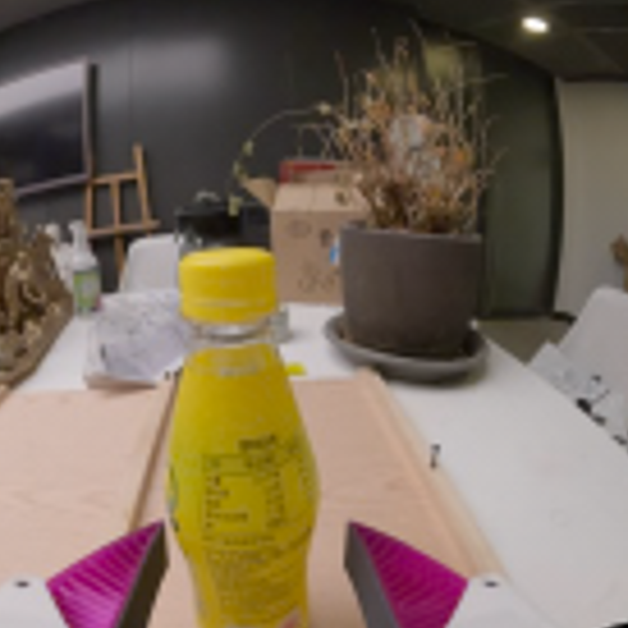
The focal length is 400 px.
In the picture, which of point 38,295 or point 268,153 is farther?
point 268,153

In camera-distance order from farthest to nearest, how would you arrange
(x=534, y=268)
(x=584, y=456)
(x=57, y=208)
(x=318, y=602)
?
(x=534, y=268)
(x=57, y=208)
(x=584, y=456)
(x=318, y=602)

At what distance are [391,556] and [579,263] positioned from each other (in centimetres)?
430.2

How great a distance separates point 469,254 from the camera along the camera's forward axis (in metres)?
0.526

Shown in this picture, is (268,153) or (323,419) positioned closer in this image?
(323,419)

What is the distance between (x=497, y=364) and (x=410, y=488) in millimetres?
368

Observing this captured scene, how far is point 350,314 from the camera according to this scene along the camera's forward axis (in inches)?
23.79

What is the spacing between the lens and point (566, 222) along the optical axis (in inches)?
135.74

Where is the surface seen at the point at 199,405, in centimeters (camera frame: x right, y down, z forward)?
(-3.7, 2.9, 12.3)

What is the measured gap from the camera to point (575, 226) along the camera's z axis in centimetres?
337.9

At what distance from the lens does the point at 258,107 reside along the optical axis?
2.350 metres

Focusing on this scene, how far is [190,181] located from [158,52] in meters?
0.993

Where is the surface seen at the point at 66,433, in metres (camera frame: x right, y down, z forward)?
(-0.289, 0.132, 0.391)

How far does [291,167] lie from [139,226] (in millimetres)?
984

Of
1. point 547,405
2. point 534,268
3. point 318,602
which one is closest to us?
point 318,602

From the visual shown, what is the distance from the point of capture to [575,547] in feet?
0.803

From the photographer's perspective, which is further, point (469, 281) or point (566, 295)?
point (566, 295)

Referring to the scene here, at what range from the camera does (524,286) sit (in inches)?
134.84

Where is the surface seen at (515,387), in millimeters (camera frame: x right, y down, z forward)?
(308, 97, 544)

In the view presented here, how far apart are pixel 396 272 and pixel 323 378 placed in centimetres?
17.6

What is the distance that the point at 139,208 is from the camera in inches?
91.82

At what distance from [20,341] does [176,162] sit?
206.8 centimetres

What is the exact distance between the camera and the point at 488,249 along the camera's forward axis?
322.6 centimetres
